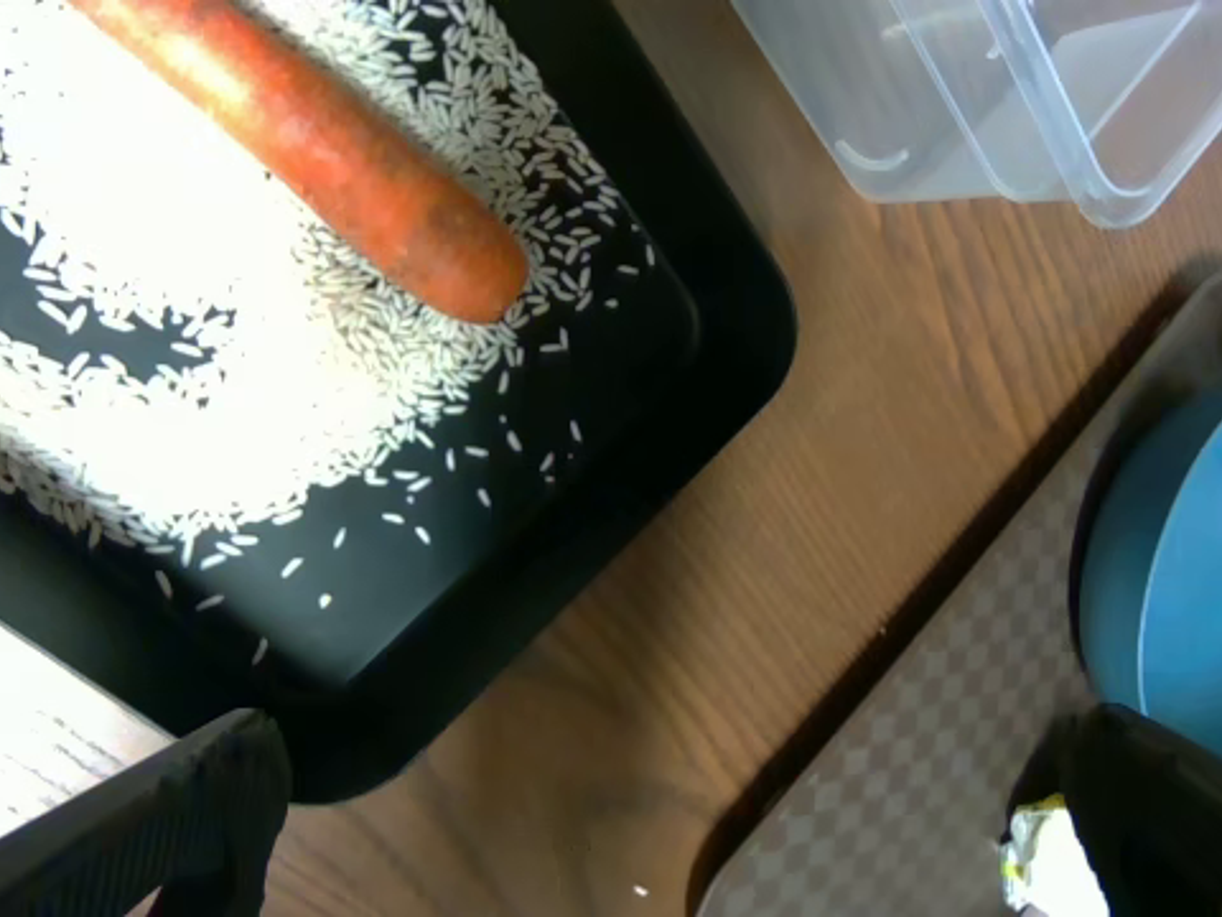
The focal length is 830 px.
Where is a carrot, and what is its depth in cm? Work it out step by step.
Position in the image: (296, 115)
Edges: (275, 172), (348, 87)
Size in the image = √((348 - 275)² + (172 - 87)²) = 112 px
Actual size ≈ 2.6 cm
Distance from the camera = focal length · actual size / size in the image = 830 · 2.6 / 112 = 19.3 cm
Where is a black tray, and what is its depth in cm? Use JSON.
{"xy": [362, 678], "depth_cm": 23.2}
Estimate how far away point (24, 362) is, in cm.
18.5
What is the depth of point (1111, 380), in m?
0.37
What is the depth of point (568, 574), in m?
0.22
